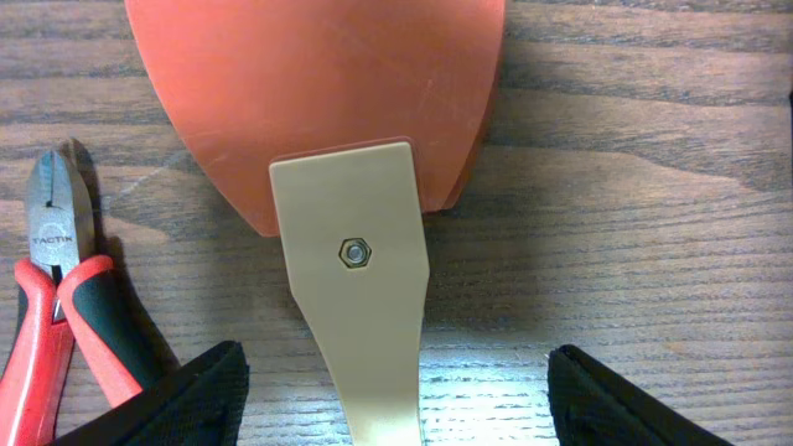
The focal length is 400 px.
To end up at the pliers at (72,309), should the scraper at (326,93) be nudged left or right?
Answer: Left.
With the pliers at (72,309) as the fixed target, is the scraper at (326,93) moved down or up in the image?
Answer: Down.
